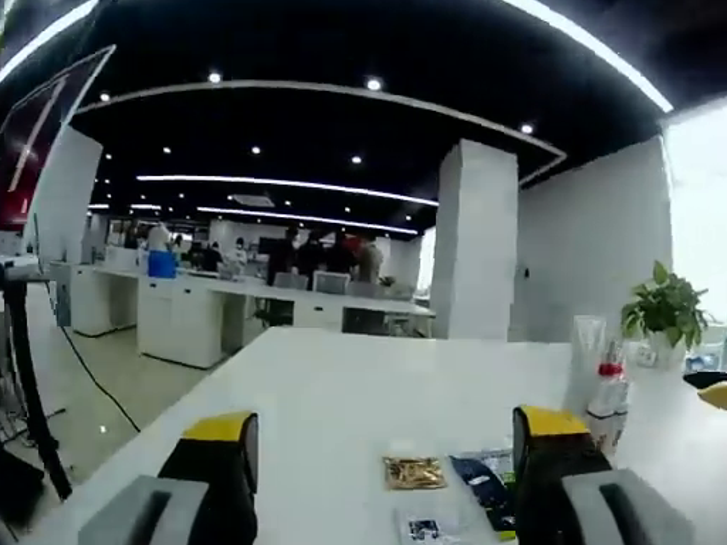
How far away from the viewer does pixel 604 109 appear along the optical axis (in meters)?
1.756

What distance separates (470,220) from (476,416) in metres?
2.646

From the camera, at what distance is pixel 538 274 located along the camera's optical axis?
10.398ft

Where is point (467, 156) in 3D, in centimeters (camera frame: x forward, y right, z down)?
(281.7, 107.1, -120.9)

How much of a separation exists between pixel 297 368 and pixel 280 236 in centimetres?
456.9

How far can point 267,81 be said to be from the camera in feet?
8.060

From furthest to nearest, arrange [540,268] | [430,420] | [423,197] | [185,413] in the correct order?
[423,197] → [540,268] → [430,420] → [185,413]

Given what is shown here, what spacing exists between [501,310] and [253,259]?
3603mm

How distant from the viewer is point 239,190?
15.762 ft

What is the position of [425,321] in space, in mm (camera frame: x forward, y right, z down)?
(2940, 618, 493)

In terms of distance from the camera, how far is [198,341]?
7.716 feet

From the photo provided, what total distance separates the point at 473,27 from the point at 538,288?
287.8cm

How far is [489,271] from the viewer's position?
281.2 cm

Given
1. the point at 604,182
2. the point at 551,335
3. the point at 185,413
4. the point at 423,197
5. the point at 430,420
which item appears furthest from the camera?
the point at 423,197

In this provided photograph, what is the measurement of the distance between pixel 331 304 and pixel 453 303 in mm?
1181

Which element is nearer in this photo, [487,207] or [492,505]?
[492,505]

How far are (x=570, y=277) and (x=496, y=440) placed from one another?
3.044 meters

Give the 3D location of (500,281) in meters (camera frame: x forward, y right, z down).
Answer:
(2.822, 1.389, 0.093)

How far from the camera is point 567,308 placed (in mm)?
2607

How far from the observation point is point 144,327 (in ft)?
7.453

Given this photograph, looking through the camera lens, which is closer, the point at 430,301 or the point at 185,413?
the point at 185,413

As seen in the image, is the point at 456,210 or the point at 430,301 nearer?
the point at 456,210

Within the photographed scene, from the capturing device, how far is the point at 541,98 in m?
2.010
